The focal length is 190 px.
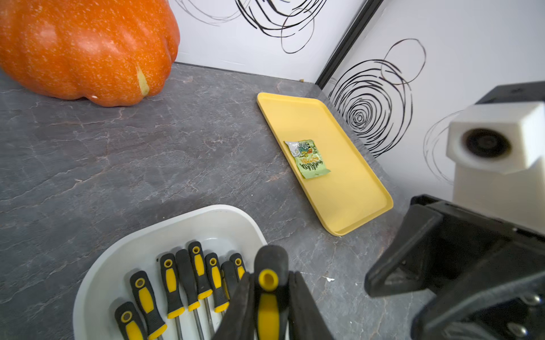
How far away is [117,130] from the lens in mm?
290

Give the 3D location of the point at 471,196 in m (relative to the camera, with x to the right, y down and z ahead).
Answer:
(0.149, 0.017, 0.140)

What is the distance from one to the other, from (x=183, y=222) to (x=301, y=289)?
0.18 meters

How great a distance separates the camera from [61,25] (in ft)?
0.66

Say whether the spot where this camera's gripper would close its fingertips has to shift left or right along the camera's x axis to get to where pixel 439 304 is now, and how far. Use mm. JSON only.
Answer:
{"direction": "right", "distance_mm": 89}

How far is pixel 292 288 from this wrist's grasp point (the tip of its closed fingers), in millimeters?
19

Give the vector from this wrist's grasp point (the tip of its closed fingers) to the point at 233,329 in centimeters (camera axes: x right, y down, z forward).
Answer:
(-1.1, -0.5, -3.7)

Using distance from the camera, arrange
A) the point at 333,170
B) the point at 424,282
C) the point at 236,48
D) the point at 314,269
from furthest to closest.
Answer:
1. the point at 236,48
2. the point at 333,170
3. the point at 314,269
4. the point at 424,282

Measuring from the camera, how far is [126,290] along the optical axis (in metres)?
0.20

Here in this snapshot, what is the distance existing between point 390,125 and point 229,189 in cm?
58.7

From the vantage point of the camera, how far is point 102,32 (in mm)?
220

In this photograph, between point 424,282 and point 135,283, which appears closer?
point 424,282

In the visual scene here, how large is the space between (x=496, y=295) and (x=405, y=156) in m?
0.61

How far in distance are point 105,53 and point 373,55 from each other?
724 millimetres

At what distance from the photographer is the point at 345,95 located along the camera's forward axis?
73.8 centimetres

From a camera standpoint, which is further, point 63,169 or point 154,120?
point 154,120

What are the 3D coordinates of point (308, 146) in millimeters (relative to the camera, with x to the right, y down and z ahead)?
(93, -57, 459)

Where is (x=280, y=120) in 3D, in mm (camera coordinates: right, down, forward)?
(24, -125, 489)

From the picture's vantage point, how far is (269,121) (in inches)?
17.68

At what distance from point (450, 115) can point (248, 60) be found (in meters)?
0.58

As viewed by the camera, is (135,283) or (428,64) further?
(428,64)

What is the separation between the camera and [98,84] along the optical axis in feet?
0.78

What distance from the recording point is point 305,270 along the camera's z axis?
30.2 centimetres

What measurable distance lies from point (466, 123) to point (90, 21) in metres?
0.36

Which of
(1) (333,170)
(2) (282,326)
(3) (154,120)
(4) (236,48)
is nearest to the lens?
(2) (282,326)

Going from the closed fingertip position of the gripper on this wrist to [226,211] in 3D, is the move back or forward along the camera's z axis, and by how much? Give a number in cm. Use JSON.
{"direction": "forward", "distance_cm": 13.8}

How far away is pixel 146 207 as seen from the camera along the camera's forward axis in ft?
0.82
